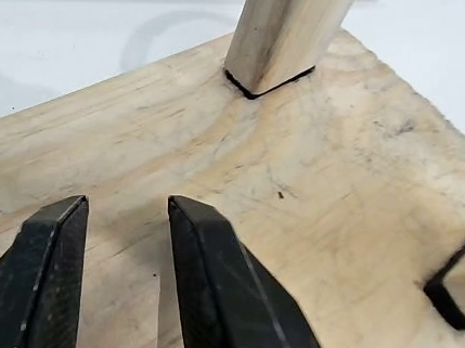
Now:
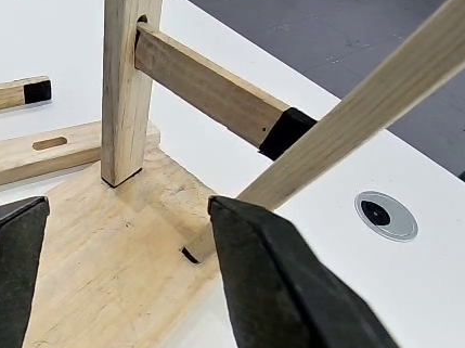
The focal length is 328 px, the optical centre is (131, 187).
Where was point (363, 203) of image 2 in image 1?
out of view
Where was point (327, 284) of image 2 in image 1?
on the gripper
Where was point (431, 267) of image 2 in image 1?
out of view
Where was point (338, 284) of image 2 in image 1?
on the gripper
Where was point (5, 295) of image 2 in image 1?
on the gripper
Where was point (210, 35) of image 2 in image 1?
out of view
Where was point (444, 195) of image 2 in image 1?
out of view
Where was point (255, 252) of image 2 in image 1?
on the gripper
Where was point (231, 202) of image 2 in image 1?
on the gripper
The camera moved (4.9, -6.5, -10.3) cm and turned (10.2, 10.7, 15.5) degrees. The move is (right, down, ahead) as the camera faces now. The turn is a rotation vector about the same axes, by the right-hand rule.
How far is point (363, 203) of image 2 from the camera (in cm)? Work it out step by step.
In image 1: out of view, so can't triangulate
Depth ≈ 32.9 cm
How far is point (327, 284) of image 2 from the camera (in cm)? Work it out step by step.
In image 1: it moves with the camera, so can't triangulate
Depth ≈ 5.8 cm
